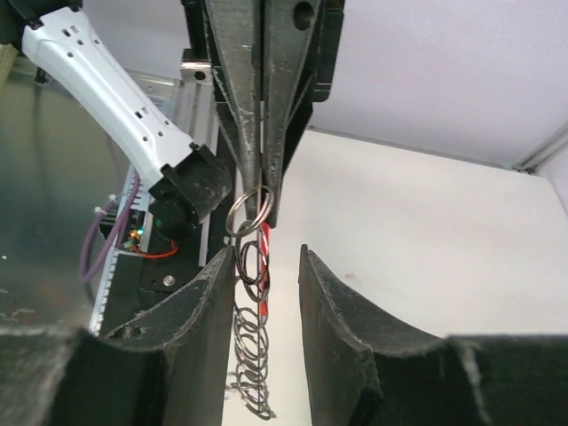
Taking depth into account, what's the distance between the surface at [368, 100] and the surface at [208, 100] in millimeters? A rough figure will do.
~310 millimetres
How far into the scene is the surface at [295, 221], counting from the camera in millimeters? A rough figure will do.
~612 millimetres
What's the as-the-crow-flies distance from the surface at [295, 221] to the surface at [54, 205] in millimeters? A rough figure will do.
~346 millimetres
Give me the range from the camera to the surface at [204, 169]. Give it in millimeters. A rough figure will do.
~438 millimetres
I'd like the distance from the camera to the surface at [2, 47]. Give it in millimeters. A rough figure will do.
~559 millimetres
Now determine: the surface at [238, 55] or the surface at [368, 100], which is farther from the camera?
the surface at [368, 100]
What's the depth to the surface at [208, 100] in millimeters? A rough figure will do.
~695 millimetres
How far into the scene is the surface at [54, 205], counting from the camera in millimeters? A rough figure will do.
~504 millimetres
